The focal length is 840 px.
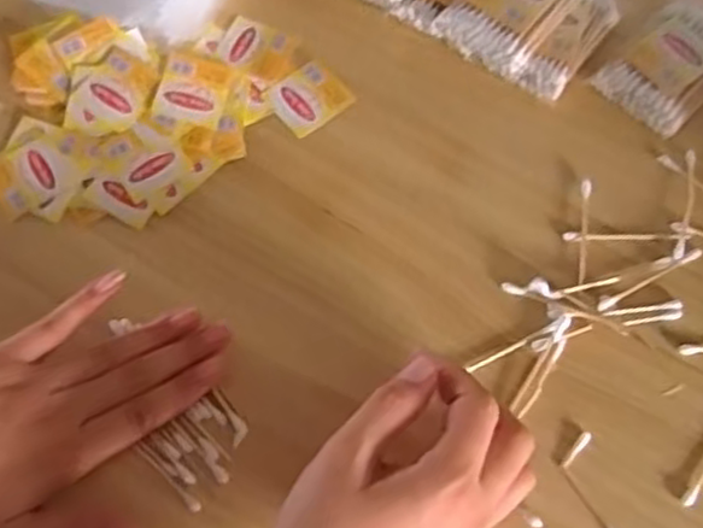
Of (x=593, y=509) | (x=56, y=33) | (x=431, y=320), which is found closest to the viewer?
(x=593, y=509)

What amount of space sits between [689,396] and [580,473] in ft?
0.234

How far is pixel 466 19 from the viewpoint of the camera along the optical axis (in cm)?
48.2

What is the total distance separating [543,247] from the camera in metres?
0.460

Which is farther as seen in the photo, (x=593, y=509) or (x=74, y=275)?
(x=74, y=275)

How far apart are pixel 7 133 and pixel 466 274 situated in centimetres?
27.9

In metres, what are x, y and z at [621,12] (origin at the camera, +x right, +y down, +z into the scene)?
(0.160, -0.148, 0.504)

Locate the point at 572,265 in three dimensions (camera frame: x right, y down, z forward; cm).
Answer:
(12.0, 0.2, 45.4)

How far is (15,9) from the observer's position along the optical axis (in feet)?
1.719

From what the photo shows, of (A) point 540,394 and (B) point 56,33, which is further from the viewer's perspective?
(B) point 56,33

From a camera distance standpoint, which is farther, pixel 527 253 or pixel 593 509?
pixel 527 253

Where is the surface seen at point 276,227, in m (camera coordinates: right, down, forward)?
(-0.042, -0.020, 0.469)

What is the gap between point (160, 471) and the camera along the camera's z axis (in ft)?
1.344

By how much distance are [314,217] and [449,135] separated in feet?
0.306

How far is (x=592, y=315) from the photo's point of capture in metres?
0.438

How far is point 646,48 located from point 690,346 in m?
0.179

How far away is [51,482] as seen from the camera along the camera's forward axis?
389 mm

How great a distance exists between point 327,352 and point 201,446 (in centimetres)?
8.0

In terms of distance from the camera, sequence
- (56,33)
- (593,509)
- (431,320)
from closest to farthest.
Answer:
(593,509), (431,320), (56,33)

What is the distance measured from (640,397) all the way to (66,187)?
1.091ft

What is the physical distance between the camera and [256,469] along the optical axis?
414 mm

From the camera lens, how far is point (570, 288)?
0.444 meters

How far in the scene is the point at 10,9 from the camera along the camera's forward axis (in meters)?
0.524
